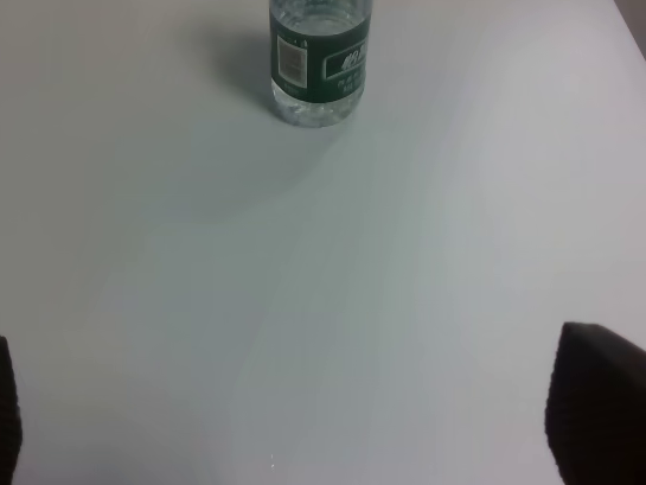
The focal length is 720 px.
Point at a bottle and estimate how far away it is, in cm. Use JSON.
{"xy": [320, 52], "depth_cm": 36.1}
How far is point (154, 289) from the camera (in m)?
0.346
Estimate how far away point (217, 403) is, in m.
0.312
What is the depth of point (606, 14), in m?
0.486
